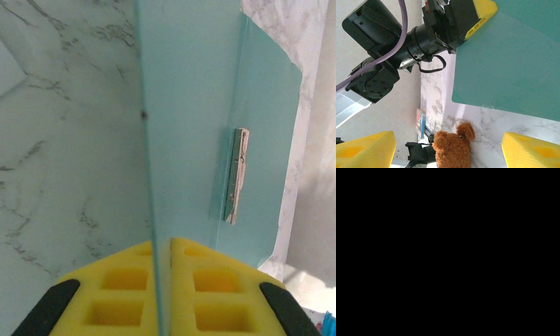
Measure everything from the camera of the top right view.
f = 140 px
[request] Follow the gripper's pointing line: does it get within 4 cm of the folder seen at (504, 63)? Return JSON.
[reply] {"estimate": false}
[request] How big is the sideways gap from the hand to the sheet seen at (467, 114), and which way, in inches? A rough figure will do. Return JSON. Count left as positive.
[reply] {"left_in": -2}
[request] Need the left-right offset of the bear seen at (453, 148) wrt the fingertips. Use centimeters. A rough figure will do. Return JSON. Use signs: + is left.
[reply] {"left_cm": -1}
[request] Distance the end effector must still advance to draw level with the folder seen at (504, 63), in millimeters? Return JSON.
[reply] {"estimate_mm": 118}
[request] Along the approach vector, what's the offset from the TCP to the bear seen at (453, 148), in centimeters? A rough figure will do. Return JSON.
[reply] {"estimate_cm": 17}
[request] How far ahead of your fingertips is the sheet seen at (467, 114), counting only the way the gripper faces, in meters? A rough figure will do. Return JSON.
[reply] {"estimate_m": 0.25}
